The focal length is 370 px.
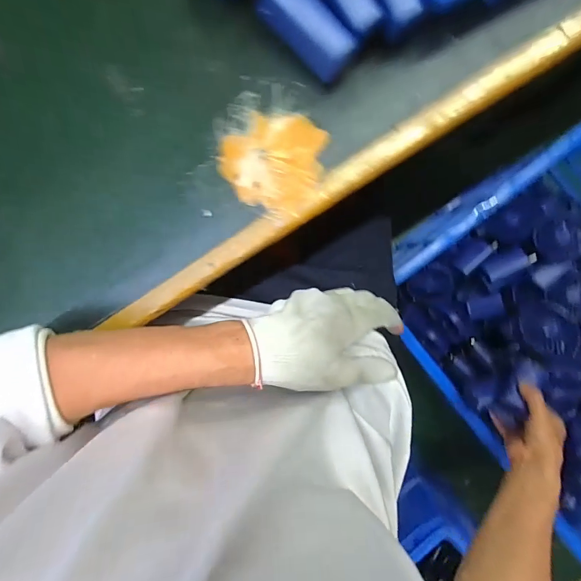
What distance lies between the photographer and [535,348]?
68.2cm

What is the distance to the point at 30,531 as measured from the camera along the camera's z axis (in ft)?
0.557

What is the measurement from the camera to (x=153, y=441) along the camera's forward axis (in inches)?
9.39

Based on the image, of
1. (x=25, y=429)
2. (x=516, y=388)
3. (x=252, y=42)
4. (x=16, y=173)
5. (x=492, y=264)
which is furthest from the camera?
(x=492, y=264)

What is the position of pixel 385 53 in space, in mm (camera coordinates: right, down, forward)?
(78, -196, 295)

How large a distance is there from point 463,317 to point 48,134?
28.39 inches

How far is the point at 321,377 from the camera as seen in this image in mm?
294

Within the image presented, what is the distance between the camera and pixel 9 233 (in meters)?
0.346

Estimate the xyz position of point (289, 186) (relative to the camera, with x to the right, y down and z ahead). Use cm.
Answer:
(0.0, -8.9, 30.8)

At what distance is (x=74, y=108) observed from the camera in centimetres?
32.8

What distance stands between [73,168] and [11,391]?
0.676ft

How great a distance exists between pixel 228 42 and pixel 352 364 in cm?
28.8

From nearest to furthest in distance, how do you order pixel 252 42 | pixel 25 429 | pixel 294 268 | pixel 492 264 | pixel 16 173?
1. pixel 25 429
2. pixel 252 42
3. pixel 16 173
4. pixel 294 268
5. pixel 492 264

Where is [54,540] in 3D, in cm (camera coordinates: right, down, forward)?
(-10.3, 10.9, 16.7)

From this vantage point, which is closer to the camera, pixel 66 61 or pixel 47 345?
pixel 47 345

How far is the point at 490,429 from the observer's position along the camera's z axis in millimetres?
624

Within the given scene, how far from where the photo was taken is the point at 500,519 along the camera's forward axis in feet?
1.470

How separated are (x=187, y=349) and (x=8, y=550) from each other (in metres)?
0.138

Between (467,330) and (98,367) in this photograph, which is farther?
(467,330)

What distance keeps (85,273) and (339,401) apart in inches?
10.77

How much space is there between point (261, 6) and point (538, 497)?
596 millimetres

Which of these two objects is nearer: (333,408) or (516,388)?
(333,408)

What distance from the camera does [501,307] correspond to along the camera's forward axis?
2.398 ft
